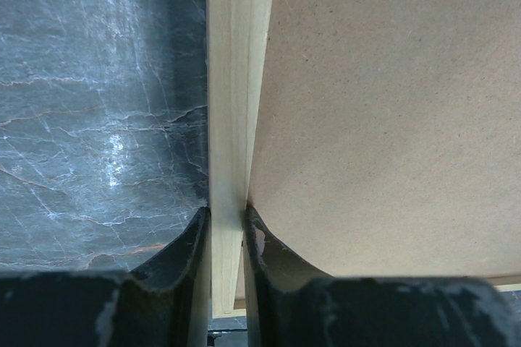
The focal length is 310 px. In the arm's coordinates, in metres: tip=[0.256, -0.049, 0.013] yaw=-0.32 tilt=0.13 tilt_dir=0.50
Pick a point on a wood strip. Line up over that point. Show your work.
Wood strip: pixel (238, 17)
Where the gripper would land: (227, 211)
Error right in the image ≈ 0.005 m
Error up in the image ≈ 0.087 m
Image right, in the arm's axes = (cos(yaw), sin(yaw)) = (cos(-0.32), sin(-0.32)) = (0.949, -0.315)
Image up, in the arm's axes = (-sin(yaw), cos(yaw)) = (0.315, 0.949)
Move = error right × image right + error up × image up = 0.005 × (0.949, -0.315) + 0.087 × (0.315, 0.949) = (0.032, 0.081) m
Target = tip + move = (0.256, -0.049) + (0.032, 0.081) = (0.288, 0.032) m
Length of the move = √(0.032² + 0.081²) = 0.087 m
Lined up before the move (within 0.02 m)? 0.087 ≥ 0.02, so no
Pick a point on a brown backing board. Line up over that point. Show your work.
Brown backing board: pixel (391, 181)
Where the gripper would land: (227, 211)
Error right in the image ≈ 0.078 m
Error up in the image ≈ 0.013 m
Image right, in the arm's axes = (cos(yaw), sin(yaw)) = (cos(-0.32), sin(-0.32)) = (0.949, -0.315)
Image up, in the arm's axes = (-sin(yaw), cos(yaw)) = (0.315, 0.949)
Move = error right × image right + error up × image up = 0.078 × (0.949, -0.315) + 0.013 × (0.315, 0.949) = (0.078, -0.012) m
Target = tip + move = (0.256, -0.049) + (0.078, -0.012) = (0.334, -0.061) m
Length of the move = √(0.078² + (-0.012)²) = 0.079 m
Lined up before the move (within 0.02 m)? 0.079 ≥ 0.02, so no
